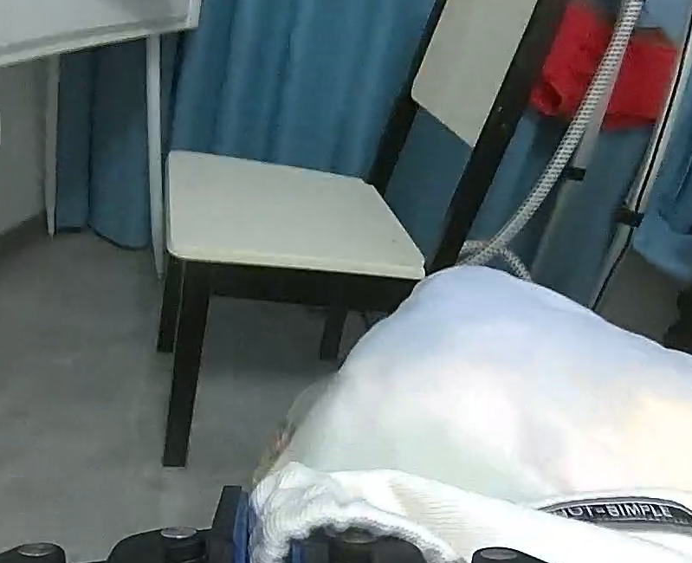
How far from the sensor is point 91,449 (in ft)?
3.70

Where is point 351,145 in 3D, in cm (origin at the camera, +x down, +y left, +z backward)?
(-32.1, -1.6, -152.6)

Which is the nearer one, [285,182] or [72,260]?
[285,182]

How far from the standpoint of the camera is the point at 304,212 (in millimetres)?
1117

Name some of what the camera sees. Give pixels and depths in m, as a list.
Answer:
- chair (305, 218): 1.091 m

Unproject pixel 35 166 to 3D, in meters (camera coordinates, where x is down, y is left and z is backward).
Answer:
(-0.346, 0.865, -1.683)

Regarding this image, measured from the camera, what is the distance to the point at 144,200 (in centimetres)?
172.2

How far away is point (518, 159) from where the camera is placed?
1.36 metres

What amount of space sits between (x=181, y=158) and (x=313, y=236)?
36.0cm

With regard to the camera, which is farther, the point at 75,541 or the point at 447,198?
the point at 447,198

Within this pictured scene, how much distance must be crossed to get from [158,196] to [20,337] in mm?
508

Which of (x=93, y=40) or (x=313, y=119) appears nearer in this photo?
(x=93, y=40)

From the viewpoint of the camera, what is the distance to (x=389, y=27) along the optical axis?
138.7cm

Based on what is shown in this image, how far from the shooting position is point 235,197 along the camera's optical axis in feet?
3.64

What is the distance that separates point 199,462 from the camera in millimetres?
1169

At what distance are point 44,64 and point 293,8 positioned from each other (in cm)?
68.9

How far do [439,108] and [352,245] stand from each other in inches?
11.76

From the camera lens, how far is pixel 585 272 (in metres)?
1.38
